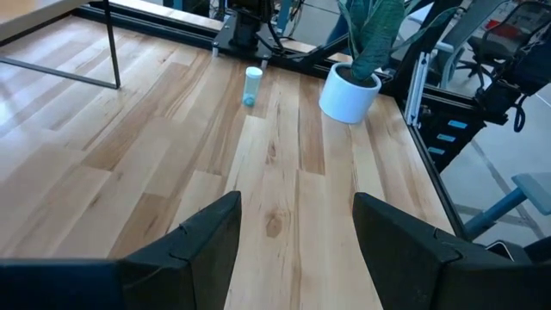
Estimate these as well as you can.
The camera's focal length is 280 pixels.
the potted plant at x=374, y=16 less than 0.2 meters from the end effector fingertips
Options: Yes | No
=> No
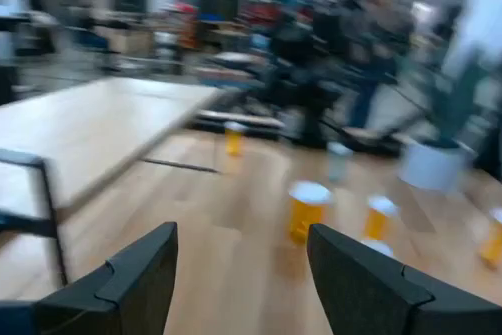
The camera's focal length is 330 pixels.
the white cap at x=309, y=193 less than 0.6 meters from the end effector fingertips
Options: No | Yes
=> Yes
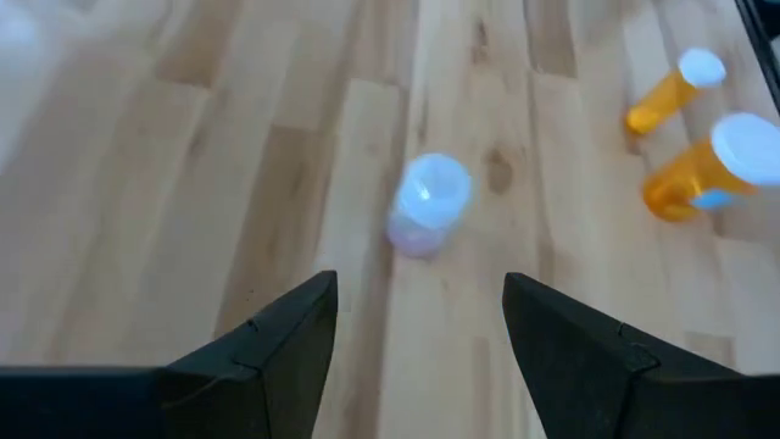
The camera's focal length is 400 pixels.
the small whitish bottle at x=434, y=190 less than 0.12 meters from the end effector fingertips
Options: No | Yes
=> Yes
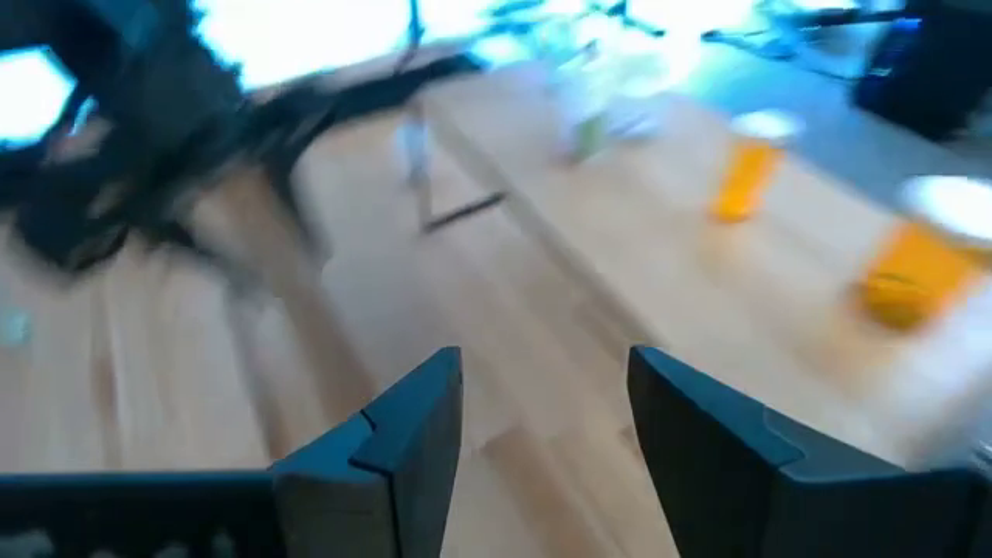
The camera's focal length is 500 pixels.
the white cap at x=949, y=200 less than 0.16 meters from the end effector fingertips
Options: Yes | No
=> No
